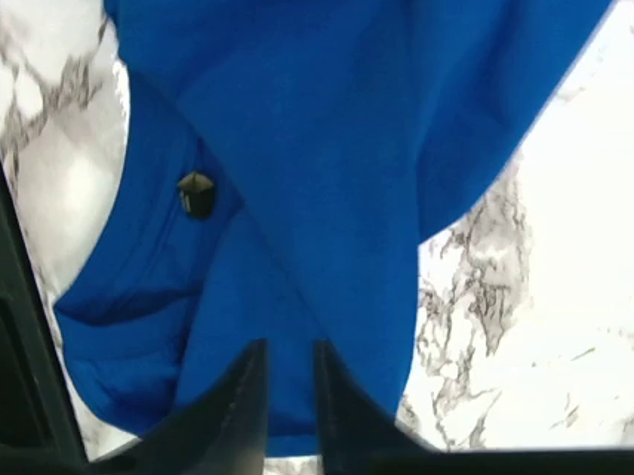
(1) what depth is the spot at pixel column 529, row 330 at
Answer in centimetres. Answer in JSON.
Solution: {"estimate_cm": 28.1}
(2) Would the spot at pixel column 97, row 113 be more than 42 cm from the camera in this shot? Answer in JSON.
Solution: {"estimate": false}
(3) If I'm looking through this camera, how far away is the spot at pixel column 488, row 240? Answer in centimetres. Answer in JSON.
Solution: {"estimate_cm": 25.9}
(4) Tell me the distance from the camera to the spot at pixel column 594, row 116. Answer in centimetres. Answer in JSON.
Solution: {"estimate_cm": 24.0}
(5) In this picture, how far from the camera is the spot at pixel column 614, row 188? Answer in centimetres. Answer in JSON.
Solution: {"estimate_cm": 25.4}
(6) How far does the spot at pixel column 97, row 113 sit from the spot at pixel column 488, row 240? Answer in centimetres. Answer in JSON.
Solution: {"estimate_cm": 17.1}
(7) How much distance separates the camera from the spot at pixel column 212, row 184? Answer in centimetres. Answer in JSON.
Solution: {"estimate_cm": 23.3}
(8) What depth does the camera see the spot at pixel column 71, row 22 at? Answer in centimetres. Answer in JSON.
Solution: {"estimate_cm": 21.2}
